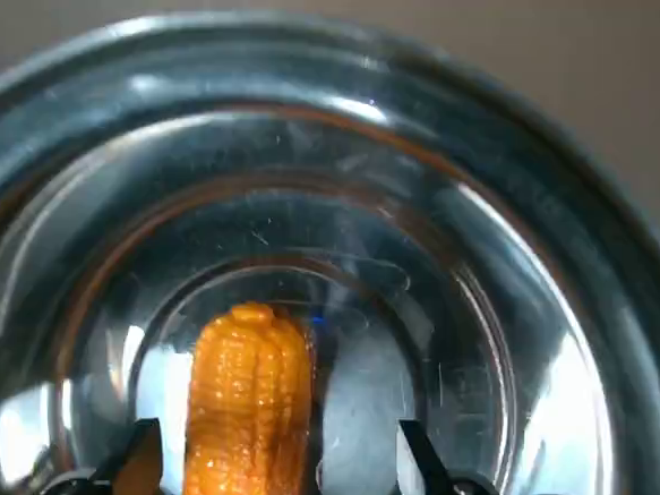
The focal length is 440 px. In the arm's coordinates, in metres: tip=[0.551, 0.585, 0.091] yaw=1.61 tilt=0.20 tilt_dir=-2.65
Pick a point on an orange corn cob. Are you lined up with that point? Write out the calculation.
Orange corn cob: pixel (250, 393)
Where the gripper would land: (282, 427)
Error right in the picture ≈ -0.010 m
Error up in the picture ≈ 0.013 m
Picture right, in the arm's axes = (cos(yaw), sin(yaw)) = (cos(1.61), sin(1.61)) = (-0.039, 0.999)
Picture up, in the arm's axes = (-sin(yaw), cos(yaw)) = (-0.999, -0.039)
Move = error right × picture right + error up × picture up = -0.010 × (-0.039, 0.999) + 0.013 × (-0.999, -0.039) = (-0.013, -0.010) m
Goal = tip + move = (0.551, 0.585) + (-0.013, -0.010) = (0.538, 0.575) m
Distance to move = √((-0.013)² + (-0.010)²) = 0.016 m
Lined up (within 0.02 m)? 0.016 < 0.02, so yes
